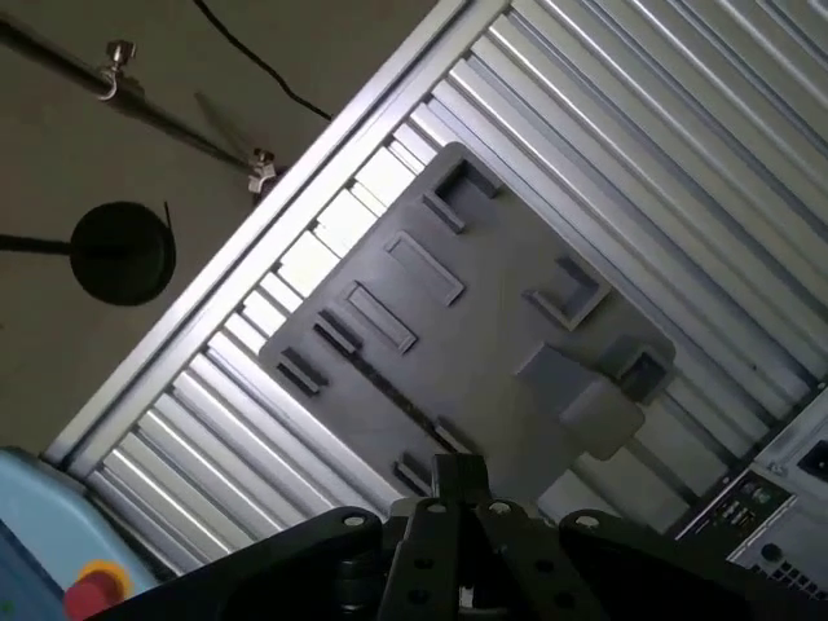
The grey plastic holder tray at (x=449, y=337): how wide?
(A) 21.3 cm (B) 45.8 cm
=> A
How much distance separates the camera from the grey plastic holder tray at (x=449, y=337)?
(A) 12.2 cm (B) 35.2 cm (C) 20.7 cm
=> B
